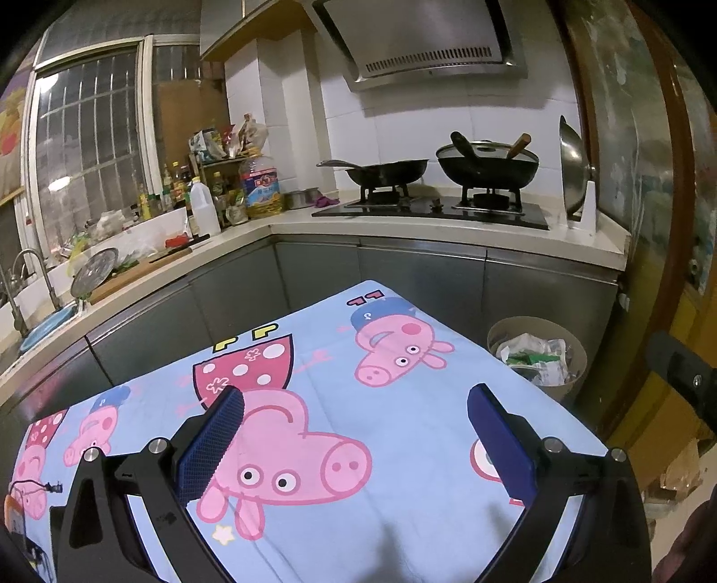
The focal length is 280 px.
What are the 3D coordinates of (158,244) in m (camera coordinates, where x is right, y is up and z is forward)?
(-0.851, 0.279, 0.948)

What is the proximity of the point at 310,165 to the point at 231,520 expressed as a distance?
1.409 meters

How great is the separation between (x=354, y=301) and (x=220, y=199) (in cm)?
96.9

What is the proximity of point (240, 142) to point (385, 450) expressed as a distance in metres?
1.424

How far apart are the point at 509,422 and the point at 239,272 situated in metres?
0.960

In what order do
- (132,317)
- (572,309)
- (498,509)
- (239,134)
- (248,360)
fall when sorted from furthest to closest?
(239,134), (132,317), (572,309), (248,360), (498,509)

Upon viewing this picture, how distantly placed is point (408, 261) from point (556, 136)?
81.3cm

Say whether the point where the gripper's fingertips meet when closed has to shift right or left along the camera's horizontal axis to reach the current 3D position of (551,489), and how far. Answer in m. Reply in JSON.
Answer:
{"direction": "right", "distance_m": 0.053}

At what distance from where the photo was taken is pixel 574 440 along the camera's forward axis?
237 mm

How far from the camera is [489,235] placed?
0.572 metres

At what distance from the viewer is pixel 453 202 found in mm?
863

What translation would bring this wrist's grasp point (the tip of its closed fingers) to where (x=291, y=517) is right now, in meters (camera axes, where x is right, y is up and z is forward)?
(-0.067, -0.185, 0.093)

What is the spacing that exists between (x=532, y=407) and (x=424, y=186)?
1.049m

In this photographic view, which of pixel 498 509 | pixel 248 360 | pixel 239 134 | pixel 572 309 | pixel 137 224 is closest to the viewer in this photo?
pixel 498 509

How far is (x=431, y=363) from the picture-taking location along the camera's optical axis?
0.402 meters

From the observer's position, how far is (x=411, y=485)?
0.818ft

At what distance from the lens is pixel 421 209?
30.43 inches

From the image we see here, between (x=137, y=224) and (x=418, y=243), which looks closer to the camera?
(x=418, y=243)

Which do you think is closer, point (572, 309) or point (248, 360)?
point (248, 360)

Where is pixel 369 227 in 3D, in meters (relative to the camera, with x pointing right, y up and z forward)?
(0.042, 0.229, 0.746)

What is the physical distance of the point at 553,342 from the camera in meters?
0.447

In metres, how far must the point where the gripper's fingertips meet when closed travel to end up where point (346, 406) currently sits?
0.242

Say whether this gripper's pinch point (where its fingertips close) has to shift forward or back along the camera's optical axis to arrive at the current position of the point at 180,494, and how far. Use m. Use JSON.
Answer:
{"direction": "back", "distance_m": 0.076}

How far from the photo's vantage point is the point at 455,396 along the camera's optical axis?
342 millimetres

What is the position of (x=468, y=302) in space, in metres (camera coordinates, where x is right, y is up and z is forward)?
(0.302, 0.016, 0.690)

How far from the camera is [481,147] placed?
0.552m

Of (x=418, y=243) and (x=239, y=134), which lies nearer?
(x=418, y=243)
